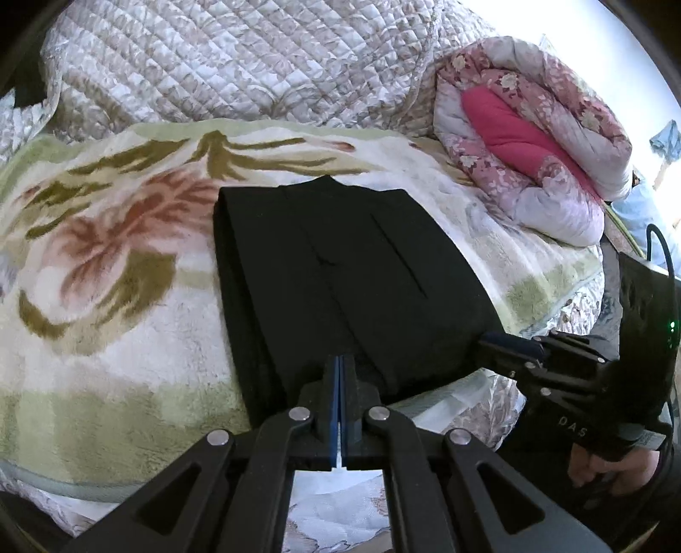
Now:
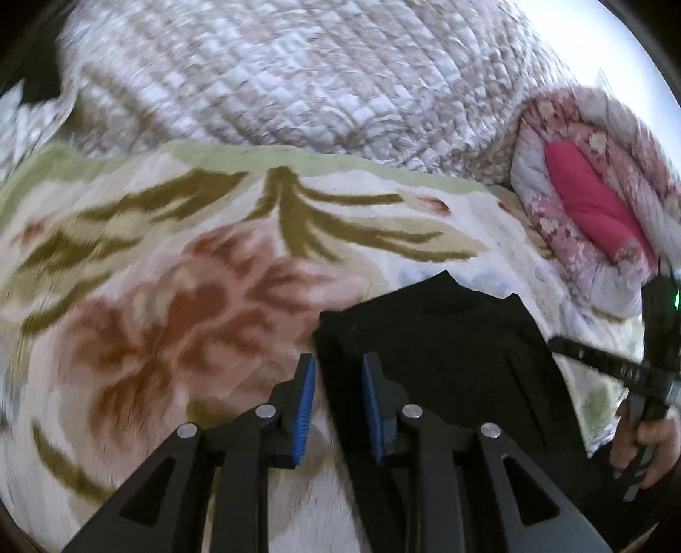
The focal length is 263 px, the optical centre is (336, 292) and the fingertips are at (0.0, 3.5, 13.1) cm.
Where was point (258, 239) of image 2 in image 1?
[190, 171]
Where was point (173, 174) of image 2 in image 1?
[135, 144]
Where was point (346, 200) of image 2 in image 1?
[259, 146]
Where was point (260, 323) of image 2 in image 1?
[181, 208]
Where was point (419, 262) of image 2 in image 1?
[310, 175]
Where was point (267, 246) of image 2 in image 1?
[194, 173]
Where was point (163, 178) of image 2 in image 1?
[128, 146]
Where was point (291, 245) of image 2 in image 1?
[212, 173]
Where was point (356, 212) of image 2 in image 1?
[265, 152]
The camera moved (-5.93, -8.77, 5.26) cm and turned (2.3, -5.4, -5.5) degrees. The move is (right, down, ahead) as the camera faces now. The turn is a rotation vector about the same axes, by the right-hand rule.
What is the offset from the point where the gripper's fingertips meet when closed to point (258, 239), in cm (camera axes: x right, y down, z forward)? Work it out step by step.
Same point in image 1: (190, 171)
Lens distortion: too large to triangulate
Depth by eye ≈ 17.8 cm
Right of the camera ≈ -5.5 cm
Down from the camera ≈ -3.7 cm
From the fingertips = (right, down, depth) - fingertips = (-5.5, -3.7, 17.8) - (0.0, 3.5, 13.1) = (-5.5, -7.2, 4.7) cm
If I closed now, would that point be between the fingertips? no
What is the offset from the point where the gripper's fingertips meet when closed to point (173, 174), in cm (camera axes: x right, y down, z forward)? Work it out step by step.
Same point in image 1: (135, 144)
Lens distortion: too large to triangulate
Depth by eye ≈ 18.8 cm
Right of the camera ≈ -14.8 cm
Down from the camera ≈ -10.7 cm
From the fingertips = (right, down, depth) - fingertips = (-14.8, -10.7, 18.8) - (0.0, 3.5, 13.1) = (-14.8, -14.2, 5.7) cm
If I closed now, would that point be between the fingertips? no
